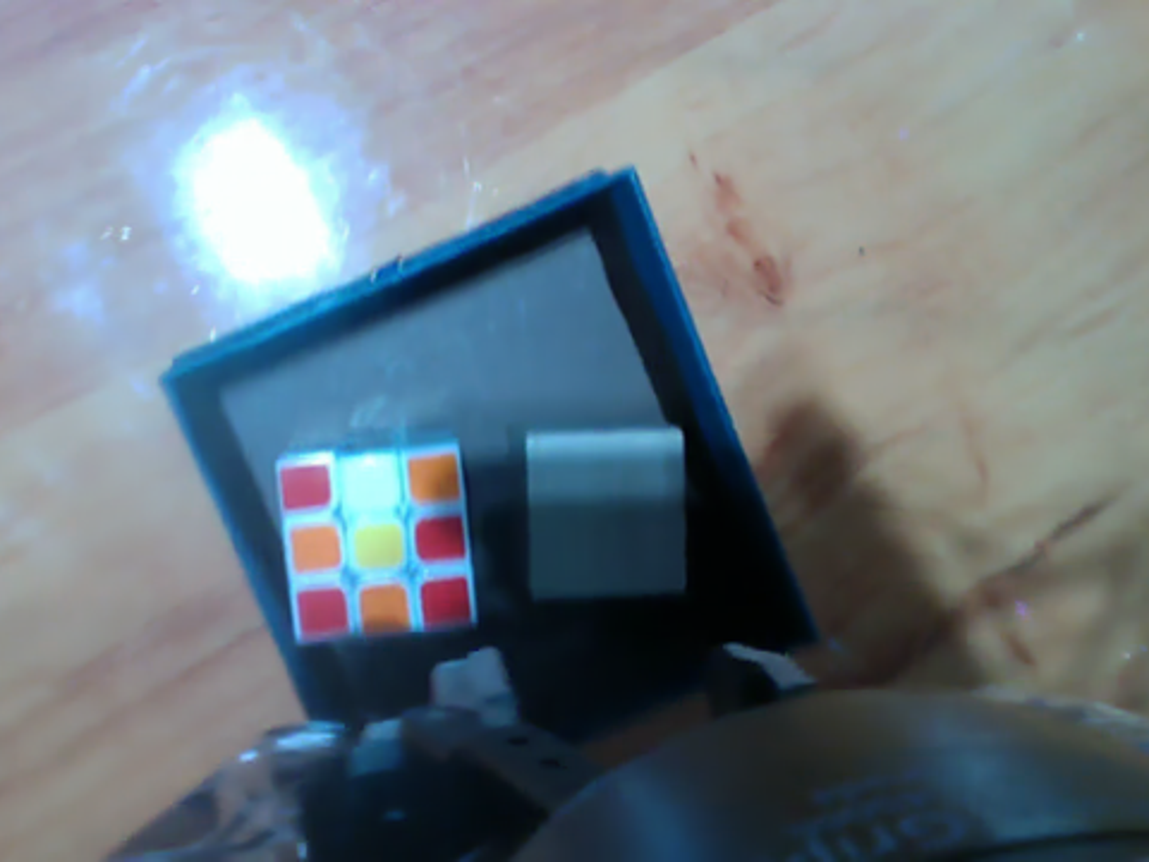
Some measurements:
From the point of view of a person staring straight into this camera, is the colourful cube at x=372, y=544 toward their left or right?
Right.
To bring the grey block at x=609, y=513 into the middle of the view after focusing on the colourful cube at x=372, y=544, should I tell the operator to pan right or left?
Right.
